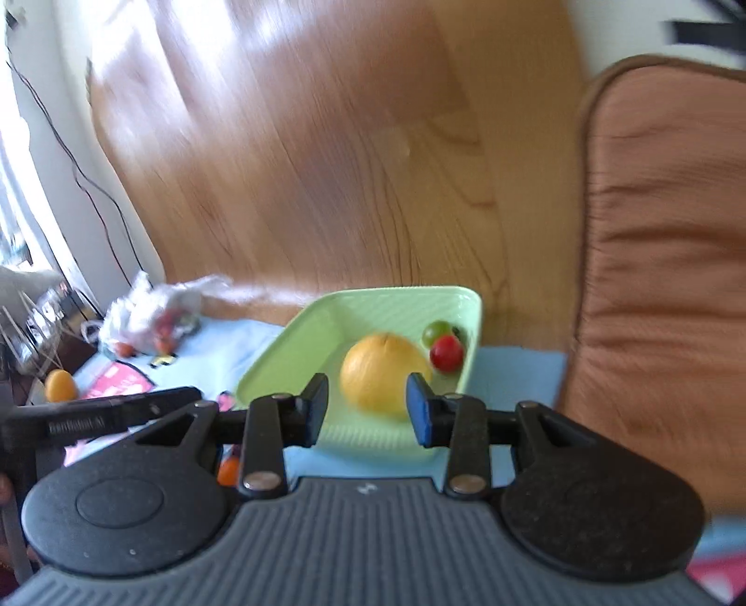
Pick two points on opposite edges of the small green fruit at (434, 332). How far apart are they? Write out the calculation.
Physical size ≈ 2.7 cm
Opposite edges: (422, 341), (449, 323)
Size in the image = √((449 − 422)² + (341 − 323)²) = 32 px
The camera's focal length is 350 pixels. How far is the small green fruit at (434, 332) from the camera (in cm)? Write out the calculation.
Distance = focal length × physical size / size in the image = 350 × 2.7 / 32 = 29.5 cm
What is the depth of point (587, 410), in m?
0.19
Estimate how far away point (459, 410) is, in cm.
8.7
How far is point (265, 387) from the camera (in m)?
0.28
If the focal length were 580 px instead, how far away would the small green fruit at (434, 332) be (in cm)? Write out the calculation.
Distance = focal length × physical size / size in the image = 580 × 2.7 / 32 = 48.9 cm
